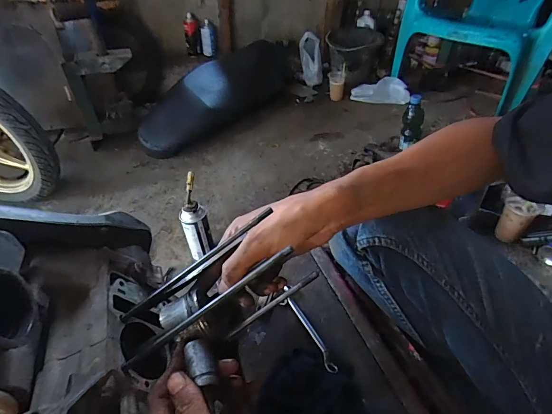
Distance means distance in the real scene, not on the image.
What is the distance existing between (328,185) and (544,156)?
0.211 metres

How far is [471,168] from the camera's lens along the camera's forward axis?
36.0cm

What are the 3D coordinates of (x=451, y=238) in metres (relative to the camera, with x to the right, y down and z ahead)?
(0.207, 0.037, 0.396)

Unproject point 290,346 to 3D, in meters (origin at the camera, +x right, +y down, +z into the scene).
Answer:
(0.018, 0.181, 0.433)

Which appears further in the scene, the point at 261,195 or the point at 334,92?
the point at 334,92

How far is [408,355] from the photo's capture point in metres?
0.427

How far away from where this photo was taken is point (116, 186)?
121.9cm

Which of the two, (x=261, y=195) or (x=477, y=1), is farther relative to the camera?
(x=477, y=1)

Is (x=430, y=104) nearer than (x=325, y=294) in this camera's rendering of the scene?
No

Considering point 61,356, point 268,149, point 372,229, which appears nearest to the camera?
point 61,356

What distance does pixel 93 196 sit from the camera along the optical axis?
1.180 metres

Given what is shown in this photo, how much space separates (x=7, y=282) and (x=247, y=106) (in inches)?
52.70

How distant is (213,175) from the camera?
4.044 ft

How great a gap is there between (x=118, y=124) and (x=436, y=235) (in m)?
1.360

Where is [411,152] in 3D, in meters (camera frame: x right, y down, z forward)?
(0.142, -0.058, 0.352)

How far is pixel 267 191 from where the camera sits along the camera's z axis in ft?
3.679

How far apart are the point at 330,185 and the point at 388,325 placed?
251mm

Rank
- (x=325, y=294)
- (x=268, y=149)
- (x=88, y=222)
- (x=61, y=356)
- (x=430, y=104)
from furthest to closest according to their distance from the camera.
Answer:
(x=430, y=104) > (x=268, y=149) > (x=325, y=294) > (x=88, y=222) > (x=61, y=356)

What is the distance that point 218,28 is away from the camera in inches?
65.39

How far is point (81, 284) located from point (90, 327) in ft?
0.162

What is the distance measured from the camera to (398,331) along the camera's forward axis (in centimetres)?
45.8

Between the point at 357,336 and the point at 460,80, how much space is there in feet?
5.069

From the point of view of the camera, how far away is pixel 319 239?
334mm
